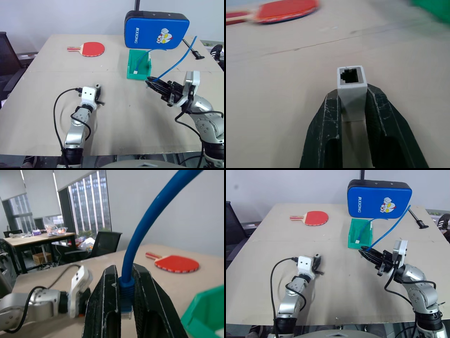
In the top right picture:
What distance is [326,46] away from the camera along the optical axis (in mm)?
186

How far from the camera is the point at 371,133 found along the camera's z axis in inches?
2.78

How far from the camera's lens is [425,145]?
8.0 cm

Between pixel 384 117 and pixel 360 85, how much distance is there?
0.023 metres

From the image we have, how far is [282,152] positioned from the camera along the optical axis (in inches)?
3.45

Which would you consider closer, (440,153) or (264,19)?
(440,153)

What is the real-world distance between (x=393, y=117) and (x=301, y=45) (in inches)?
6.65

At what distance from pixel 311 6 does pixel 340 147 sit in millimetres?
320

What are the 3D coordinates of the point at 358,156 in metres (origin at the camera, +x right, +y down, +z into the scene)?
(0.012, 0.042, 0.081)

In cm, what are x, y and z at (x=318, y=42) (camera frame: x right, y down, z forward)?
(-2.7, -5.8, 19.7)

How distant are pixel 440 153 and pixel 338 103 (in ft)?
0.206

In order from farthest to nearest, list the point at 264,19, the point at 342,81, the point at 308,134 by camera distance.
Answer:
the point at 264,19, the point at 342,81, the point at 308,134

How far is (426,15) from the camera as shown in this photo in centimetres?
22.0

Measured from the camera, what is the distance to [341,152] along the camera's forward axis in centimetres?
6.5

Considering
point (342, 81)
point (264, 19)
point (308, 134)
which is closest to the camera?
point (308, 134)

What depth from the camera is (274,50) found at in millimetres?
198

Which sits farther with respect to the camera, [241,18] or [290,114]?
[241,18]

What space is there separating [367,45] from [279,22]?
0.685 feet

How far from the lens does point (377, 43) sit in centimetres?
17.8

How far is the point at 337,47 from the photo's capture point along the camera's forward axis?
18.1cm

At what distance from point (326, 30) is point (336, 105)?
0.186 m

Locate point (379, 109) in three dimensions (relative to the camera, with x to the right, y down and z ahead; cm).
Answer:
(2.0, 1.2, 6.6)

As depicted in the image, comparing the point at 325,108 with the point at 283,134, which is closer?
the point at 325,108
